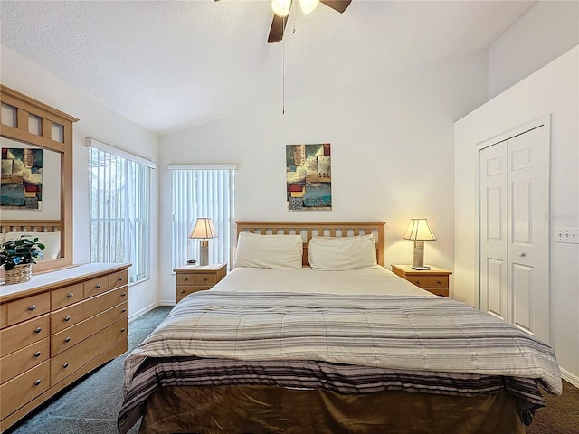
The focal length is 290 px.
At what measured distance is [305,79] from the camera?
3311 millimetres

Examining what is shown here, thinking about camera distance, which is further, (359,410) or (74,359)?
(74,359)

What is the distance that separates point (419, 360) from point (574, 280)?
1.66m

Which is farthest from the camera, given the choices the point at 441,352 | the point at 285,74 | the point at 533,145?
the point at 285,74

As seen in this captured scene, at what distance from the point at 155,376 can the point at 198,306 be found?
15.9 inches

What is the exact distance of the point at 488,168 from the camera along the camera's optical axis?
307 cm

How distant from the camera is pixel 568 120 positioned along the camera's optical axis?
214 centimetres

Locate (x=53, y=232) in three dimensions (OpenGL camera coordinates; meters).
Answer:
(-1.84, -0.12, -2.29)

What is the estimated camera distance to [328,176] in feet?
12.1

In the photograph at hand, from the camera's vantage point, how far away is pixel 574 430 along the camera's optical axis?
1.64m

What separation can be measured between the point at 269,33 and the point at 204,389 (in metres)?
2.46

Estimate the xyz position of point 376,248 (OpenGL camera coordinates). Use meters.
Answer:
(1.07, -0.38, -3.60)

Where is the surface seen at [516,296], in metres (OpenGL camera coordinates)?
(2.07, -0.72, -2.68)

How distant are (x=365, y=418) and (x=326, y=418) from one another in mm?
180

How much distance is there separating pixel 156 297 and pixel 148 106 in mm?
2376

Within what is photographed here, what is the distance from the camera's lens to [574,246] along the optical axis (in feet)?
6.94

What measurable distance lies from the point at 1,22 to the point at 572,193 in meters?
3.94

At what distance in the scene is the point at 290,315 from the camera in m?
1.57

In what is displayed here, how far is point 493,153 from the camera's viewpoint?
2.98m

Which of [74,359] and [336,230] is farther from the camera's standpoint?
[336,230]

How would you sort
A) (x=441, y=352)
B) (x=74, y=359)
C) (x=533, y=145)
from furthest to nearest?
(x=533, y=145)
(x=74, y=359)
(x=441, y=352)

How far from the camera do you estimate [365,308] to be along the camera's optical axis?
1651mm

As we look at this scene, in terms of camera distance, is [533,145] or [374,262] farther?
[374,262]
